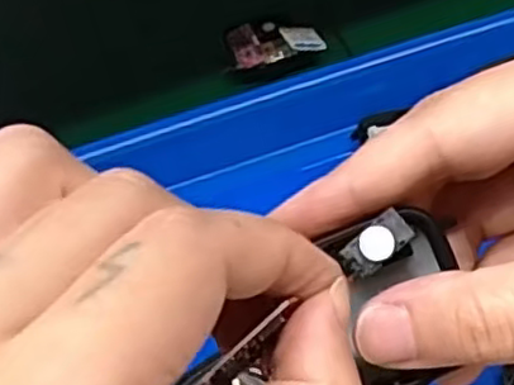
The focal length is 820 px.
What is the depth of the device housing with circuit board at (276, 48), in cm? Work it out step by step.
Edges: (231, 65), (327, 45)
True span ≈ 5.3 cm
Apparent span = √((327 − 231)² + (65 − 45)²) = 98 px
Depth = focal length × true span ÷ apparent span = 820 × 5.3 ÷ 98 = 44.3 cm
